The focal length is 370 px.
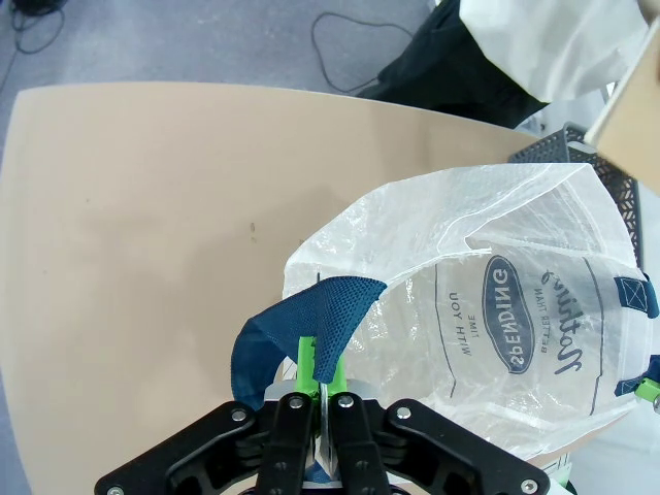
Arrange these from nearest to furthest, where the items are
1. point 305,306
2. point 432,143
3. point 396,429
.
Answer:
point 396,429 → point 305,306 → point 432,143

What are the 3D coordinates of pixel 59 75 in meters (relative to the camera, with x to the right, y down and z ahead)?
(-0.978, -0.640, 0.995)

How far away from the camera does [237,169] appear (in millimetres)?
396

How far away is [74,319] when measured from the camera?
33.8 centimetres

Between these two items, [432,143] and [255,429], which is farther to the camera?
[432,143]

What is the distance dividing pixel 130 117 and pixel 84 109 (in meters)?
0.06

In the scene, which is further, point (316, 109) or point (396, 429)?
point (316, 109)

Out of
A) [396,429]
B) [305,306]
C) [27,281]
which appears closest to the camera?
[396,429]

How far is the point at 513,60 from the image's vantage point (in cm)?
43.9

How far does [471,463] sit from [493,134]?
0.51m

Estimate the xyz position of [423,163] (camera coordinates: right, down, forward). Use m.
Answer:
(0.120, -0.114, 0.460)

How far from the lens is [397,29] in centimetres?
140.9

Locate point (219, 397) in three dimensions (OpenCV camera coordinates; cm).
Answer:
(-12.3, 16.1, 38.5)

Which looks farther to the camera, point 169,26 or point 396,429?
point 169,26

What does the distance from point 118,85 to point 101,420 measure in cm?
38.3

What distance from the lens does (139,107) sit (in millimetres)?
361

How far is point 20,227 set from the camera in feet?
1.04

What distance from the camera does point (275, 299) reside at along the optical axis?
40.6 centimetres

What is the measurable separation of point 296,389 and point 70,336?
0.35 m

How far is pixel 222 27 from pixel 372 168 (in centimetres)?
113.6

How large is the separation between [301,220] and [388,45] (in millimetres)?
1308

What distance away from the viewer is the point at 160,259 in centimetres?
37.0

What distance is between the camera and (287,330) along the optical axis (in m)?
0.15
